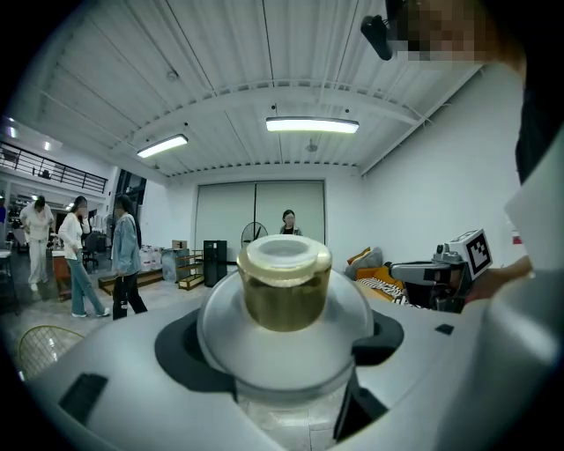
Let me know the depth of the surface at (174, 156).
A) 2.32 m
B) 1.10 m
A
depth from camera for the surface at (243, 136)
A) 2.03 m
B) 3.43 m
A
between the surface at (172, 259) and the surface at (171, 205) which is further from camera
A) the surface at (172, 259)
B) the surface at (171, 205)
B
Range to the surface at (314, 166)?
A) 3.06 m
B) 2.14 m
C) 6.21 m
D) 4.36 m
A
Range to the surface at (161, 245)?
A) 1.43 m
B) 6.88 m
C) 3.14 m
C
What's the length of the vector from the surface at (174, 156) to the surface at (243, 136)?
A) 0.61 m
B) 1.26 m
C) 0.88 m
D) 1.82 m
D
Along the viewing direction, how far away is the surface at (326, 121)?
A) 1.32 m
B) 5.86 m
C) 2.78 m
A
